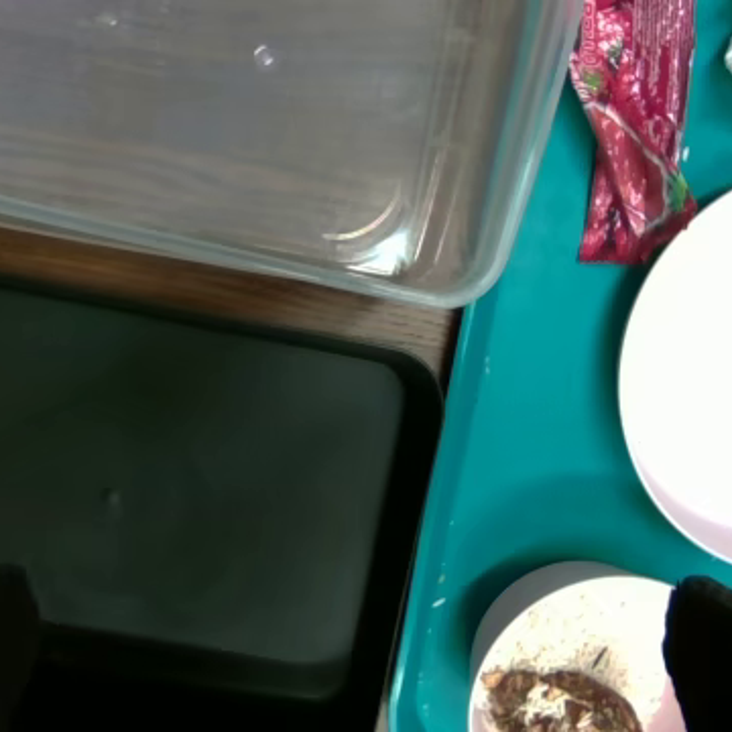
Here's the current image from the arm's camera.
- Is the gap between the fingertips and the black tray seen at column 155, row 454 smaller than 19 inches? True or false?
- True.
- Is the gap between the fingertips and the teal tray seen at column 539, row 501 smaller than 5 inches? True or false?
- False.
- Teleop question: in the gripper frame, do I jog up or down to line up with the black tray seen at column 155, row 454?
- Down.
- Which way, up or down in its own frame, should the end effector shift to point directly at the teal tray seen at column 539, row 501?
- Down.
